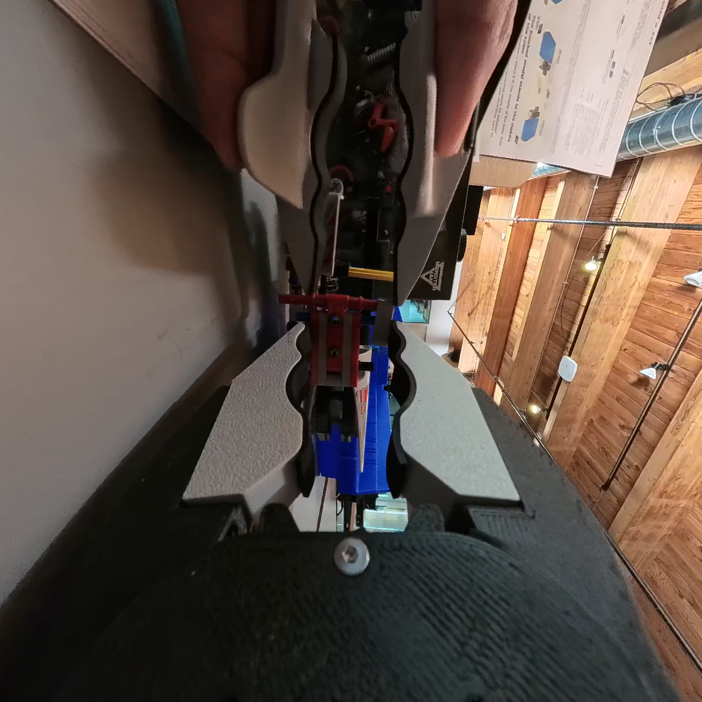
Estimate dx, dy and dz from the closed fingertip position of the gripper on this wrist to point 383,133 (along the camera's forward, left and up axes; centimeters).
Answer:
(8.7, -2.6, 16.3)

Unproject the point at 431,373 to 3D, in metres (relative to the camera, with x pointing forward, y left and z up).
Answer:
(0.098, -0.027, -0.008)

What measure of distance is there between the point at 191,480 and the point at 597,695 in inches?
2.89

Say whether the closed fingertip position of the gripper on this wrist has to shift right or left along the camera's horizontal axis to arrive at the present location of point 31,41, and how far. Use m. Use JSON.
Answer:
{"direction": "left", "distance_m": 0.055}

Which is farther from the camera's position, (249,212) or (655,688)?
(249,212)

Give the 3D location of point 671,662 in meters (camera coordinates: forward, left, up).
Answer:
(2.505, -2.729, -2.651)

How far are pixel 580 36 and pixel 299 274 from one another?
531 millimetres

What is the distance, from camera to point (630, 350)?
3.032m

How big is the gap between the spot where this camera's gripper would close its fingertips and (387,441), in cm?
37.3

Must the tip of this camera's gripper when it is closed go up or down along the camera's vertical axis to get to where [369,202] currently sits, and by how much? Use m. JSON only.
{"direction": "up", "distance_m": 0.118}

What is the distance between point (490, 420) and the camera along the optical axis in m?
0.081

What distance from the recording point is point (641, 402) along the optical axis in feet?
9.514

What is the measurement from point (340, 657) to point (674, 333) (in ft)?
12.619

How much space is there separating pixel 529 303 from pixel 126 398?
512.8cm

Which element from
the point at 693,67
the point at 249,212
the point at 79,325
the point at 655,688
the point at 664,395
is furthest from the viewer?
the point at 664,395

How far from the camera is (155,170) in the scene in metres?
0.081

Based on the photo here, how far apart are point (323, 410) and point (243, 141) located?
0.123 metres

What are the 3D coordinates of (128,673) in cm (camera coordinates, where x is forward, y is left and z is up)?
(3.8, 2.9, -4.2)

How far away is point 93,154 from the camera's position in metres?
0.063

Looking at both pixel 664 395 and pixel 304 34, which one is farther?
pixel 664 395

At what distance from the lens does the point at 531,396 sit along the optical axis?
192.91 inches

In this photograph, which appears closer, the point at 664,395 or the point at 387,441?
the point at 387,441

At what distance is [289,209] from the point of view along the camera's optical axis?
0.404 ft

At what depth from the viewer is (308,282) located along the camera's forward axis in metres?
0.139

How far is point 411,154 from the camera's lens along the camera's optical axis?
0.351 ft

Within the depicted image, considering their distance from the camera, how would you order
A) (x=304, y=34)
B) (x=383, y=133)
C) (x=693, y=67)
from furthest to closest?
(x=693, y=67) → (x=383, y=133) → (x=304, y=34)

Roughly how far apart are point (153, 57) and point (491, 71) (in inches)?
3.89
